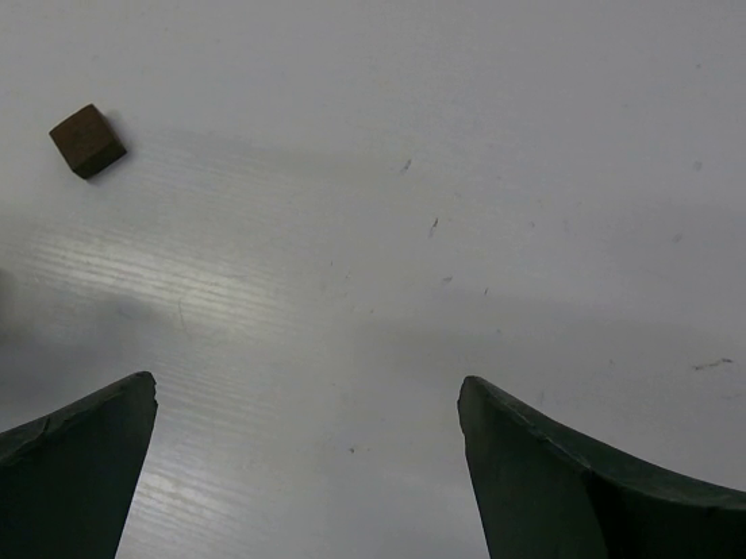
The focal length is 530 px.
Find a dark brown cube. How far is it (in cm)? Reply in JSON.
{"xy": [87, 141], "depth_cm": 28.5}
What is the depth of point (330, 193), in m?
0.283
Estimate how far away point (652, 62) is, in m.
0.274
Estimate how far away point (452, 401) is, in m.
0.263
